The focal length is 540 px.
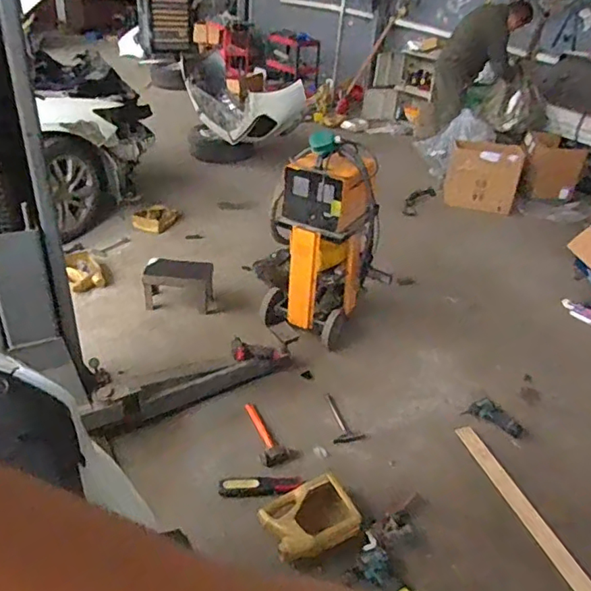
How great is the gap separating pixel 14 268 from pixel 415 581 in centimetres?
153.4

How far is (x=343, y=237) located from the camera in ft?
7.67

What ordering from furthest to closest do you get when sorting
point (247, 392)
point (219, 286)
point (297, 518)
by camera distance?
point (219, 286) > point (247, 392) > point (297, 518)

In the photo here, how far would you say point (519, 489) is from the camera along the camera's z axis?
1.94 meters

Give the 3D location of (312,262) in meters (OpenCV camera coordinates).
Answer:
(0.073, -0.146, 2.412)

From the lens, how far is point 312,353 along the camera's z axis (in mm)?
2385

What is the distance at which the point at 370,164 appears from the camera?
7.667 ft

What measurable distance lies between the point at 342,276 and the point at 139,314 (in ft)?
3.23

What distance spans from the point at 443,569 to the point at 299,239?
4.513 ft

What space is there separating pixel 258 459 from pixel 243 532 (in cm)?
27.7

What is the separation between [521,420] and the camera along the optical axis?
7.617 ft

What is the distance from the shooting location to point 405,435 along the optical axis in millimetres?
2047

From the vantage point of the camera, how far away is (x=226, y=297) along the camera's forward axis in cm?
270.9

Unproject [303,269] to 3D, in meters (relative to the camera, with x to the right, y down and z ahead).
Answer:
(0.034, -0.116, 2.431)

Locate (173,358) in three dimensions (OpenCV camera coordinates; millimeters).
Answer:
(-537, 277, 2342)

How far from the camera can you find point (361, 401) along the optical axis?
2.29 meters

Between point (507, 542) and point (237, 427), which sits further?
point (237, 427)

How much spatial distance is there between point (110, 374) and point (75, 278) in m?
0.72

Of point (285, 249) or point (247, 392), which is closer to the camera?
point (247, 392)

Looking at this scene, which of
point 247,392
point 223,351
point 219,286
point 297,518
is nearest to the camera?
point 297,518

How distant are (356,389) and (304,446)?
39.6cm

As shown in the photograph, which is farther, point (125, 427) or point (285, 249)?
point (285, 249)

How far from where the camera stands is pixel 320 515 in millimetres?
1681
